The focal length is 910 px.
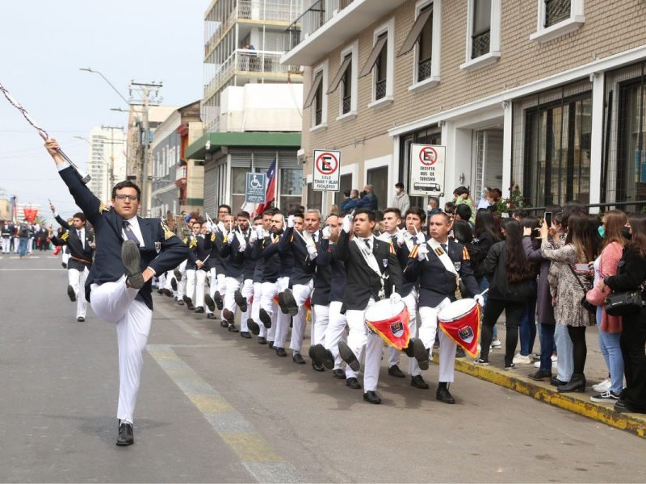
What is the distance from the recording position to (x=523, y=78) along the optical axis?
17.1 metres

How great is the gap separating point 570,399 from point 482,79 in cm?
1084

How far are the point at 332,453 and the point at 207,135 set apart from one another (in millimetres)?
38129

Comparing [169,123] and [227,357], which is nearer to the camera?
[227,357]

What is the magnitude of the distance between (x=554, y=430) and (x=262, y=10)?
42293mm

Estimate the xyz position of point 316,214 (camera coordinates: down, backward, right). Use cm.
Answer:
(-35, -1127, -8)

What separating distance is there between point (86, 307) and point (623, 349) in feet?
35.8

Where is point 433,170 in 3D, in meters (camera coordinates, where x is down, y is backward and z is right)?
(-1.21, -15.34, 1.86)

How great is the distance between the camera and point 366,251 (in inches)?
367

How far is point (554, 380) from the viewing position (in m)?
9.61

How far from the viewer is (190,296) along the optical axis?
60.6 feet

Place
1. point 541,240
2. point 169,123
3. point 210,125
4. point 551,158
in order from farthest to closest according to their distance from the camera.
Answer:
point 169,123 > point 210,125 > point 551,158 > point 541,240

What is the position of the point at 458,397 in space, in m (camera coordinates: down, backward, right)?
(1.62, -9.44, 1.41)

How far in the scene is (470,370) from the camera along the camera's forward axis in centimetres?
1117

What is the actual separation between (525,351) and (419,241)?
2707 millimetres

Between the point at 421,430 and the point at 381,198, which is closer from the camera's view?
the point at 421,430

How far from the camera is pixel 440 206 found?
2063cm

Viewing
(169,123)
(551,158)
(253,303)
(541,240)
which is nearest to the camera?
(541,240)

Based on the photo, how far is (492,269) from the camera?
1052 centimetres

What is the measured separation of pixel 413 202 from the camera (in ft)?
74.3

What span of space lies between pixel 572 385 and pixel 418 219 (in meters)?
2.75

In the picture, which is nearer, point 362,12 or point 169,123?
point 362,12

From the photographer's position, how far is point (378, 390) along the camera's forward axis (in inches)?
380
